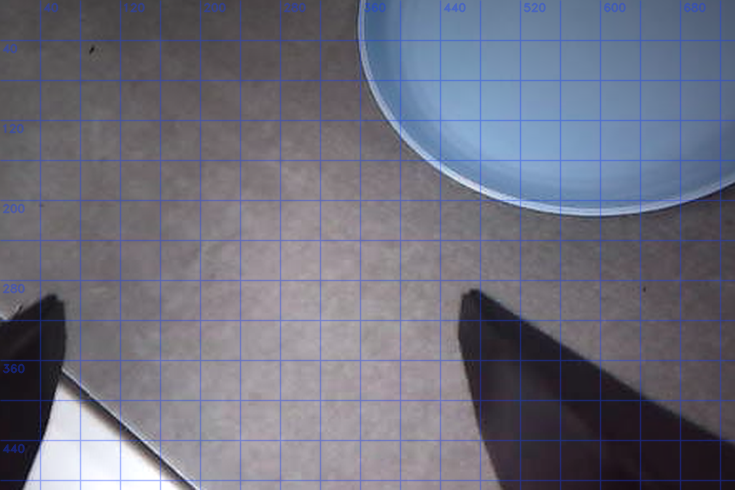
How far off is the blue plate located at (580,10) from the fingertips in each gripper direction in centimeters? Right by 14.9 cm, then up by 0.1 cm, then forward by 24.5 cm.
